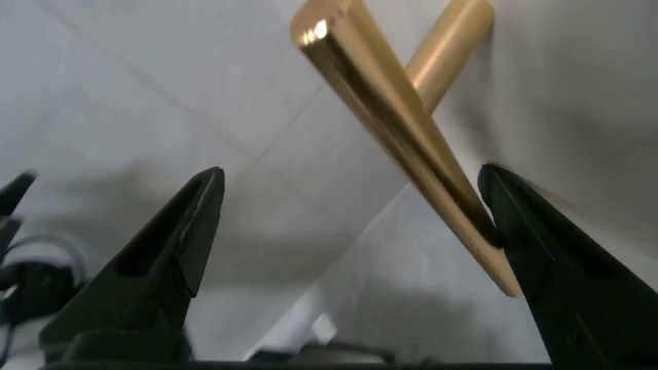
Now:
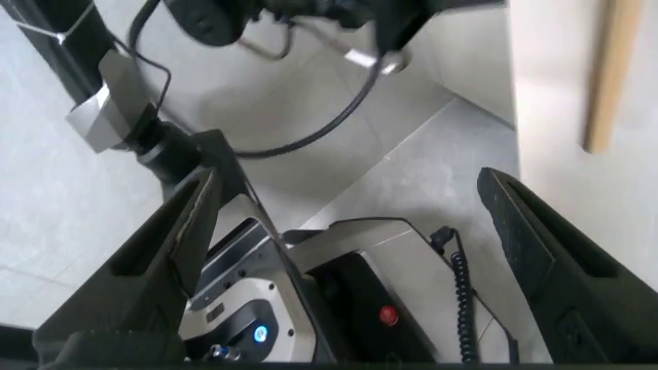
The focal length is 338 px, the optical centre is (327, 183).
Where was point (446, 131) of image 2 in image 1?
[419, 207]
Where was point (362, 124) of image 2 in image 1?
[322, 214]
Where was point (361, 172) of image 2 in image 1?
[332, 256]
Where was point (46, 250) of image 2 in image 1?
out of view
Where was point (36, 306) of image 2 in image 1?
out of view
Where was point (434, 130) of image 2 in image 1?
[406, 205]
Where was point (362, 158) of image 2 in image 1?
[330, 244]
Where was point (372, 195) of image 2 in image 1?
[345, 285]
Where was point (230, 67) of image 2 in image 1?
[147, 199]
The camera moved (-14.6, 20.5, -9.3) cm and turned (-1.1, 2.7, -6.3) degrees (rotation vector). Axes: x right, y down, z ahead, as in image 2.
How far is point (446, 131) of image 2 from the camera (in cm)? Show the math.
Match in image 1: (419, 207)
Lens distortion: small
Corrected for the turn = (419, 207) rotated by (1.1, -2.7, 6.3) degrees = (399, 209)
Parallax in y = 209 − 131 = 78 px
Pixels from centre = 209 − 183 = 26 px
Depth = (focal length × move down − pixels from centre × move ahead) ÷ parallax = (338 × 20.5 − 26 × (-9.3)) ÷ 78 = (6929 − (-241.8)) ÷ 78 = 7170.8 ÷ 78 = 91.9 cm
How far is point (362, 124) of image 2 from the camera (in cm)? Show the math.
Match in image 1: (322, 214)
Lens distortion: small
Corrected for the turn = (322, 214) rotated by (1.1, -2.7, 6.3) degrees = (303, 206)
Parallax in y = 206 − 124 = 82 px
Pixels from centre = 206 − 183 = 23 px
Depth = (focal length × move down − pixels from centre × move ahead) ÷ parallax = (338 × 20.5 − 23 × (-9.3)) ÷ 82 = (6929 − (-213.9)) ÷ 82 = 7142.9 ÷ 82 = 87.1 cm
